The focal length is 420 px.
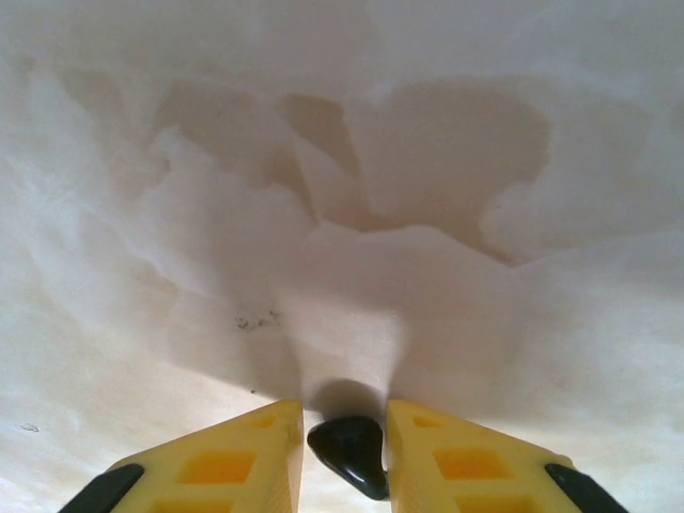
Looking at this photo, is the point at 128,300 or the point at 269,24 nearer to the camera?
the point at 269,24

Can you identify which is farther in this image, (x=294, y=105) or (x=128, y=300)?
(x=128, y=300)

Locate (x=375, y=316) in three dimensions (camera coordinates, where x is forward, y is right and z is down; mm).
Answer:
(82, 7, 11)

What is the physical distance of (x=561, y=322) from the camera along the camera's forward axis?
77 mm

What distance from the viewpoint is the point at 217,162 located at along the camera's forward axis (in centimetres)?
7.1

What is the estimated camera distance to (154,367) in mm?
98

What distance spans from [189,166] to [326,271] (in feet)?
0.099

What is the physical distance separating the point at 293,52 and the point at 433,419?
68 mm

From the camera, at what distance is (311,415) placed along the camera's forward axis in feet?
0.327

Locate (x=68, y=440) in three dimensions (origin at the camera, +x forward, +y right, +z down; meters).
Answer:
(0.119, -0.078, 0.052)

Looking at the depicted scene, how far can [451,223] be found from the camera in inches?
2.78

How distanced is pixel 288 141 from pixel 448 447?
0.187 ft

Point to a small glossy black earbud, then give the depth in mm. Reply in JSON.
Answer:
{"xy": [348, 449], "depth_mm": 90}

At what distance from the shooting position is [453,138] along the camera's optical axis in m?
0.064

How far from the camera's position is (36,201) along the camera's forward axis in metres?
0.079

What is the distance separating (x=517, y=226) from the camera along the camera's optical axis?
69 mm

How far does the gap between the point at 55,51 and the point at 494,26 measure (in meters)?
0.066
